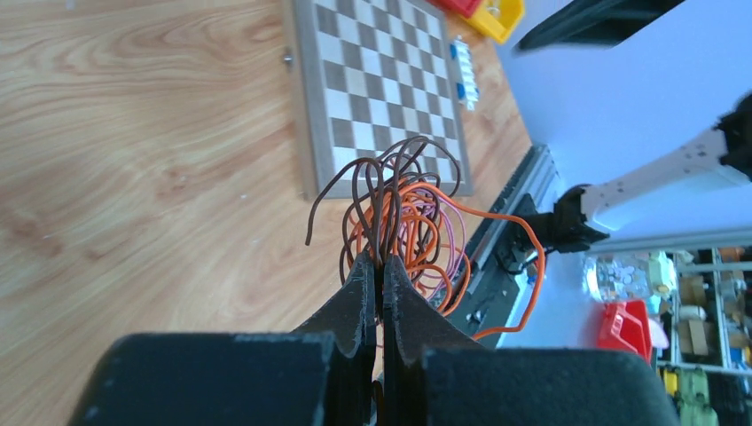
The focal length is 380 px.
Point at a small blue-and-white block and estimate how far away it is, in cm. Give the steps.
Location: (463, 75)
Endpoints: (458, 36), (471, 110)
Apparent span = √((471 - 458)² + (110 - 36)²) = 75 px
Physical span ≈ 11.7 cm
Depth = focal length × physical span / apparent span = 380 × 11.7 / 75 = 59.3 cm
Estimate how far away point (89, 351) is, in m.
0.239
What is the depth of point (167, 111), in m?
0.296
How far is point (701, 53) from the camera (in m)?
0.676
